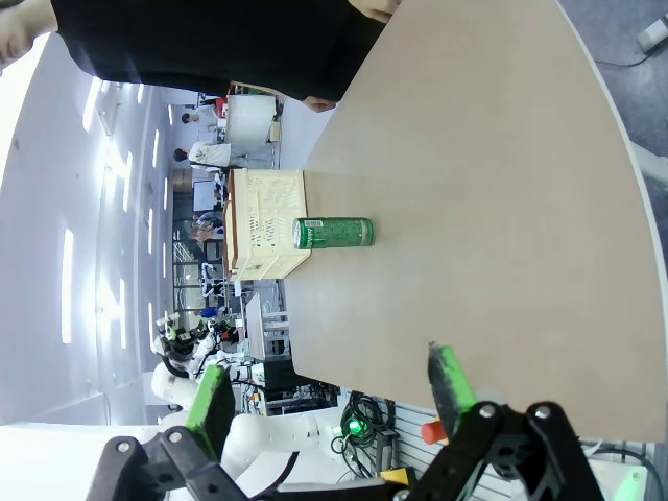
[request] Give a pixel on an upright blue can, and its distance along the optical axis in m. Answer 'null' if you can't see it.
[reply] null
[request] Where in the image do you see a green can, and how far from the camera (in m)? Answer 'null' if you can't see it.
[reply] [333, 232], 0.63 metres
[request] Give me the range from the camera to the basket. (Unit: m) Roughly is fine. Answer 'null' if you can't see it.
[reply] 0.94
